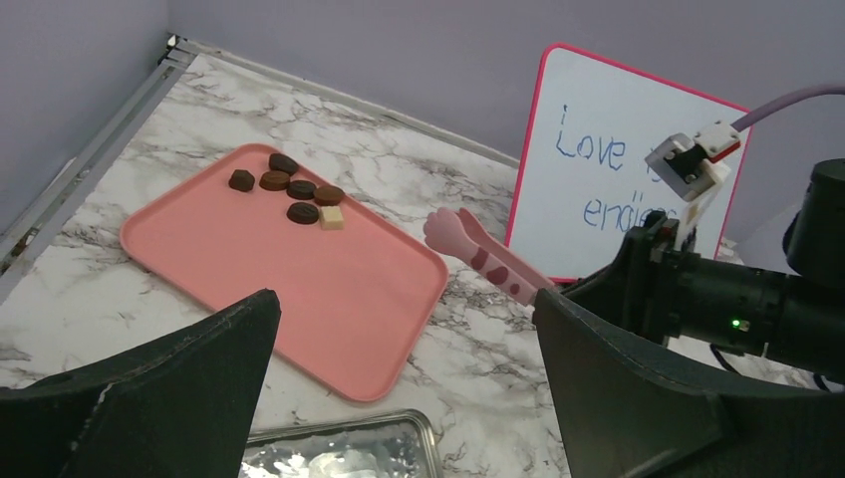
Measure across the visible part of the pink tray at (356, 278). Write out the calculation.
Actual span ≈ 30.9 cm
Edge pixels: (178, 186), (415, 341)
Apparent span = √((415 - 178)² + (341 - 186)²) = 283 px
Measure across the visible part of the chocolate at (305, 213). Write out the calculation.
Actual span ≈ 3.6 cm
Edge pixels: (286, 213), (318, 213)
Apparent span = 318 - 286 = 32 px
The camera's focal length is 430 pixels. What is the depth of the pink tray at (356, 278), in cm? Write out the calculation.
Depth = focal length · actual span / apparent span = 430 · 30.9 / 283 = 47.0 cm
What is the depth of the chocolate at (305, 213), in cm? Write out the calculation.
Depth = focal length · actual span / apparent span = 430 · 3.6 / 32 = 48.4 cm
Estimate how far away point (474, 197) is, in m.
0.68
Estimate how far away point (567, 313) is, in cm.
11.8
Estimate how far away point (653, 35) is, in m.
0.64
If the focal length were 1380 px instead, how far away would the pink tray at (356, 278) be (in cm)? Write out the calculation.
Depth = focal length · actual span / apparent span = 1380 · 30.9 / 283 = 150.7 cm
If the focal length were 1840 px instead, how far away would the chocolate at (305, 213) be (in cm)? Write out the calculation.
Depth = focal length · actual span / apparent span = 1840 · 3.6 / 32 = 207.0 cm
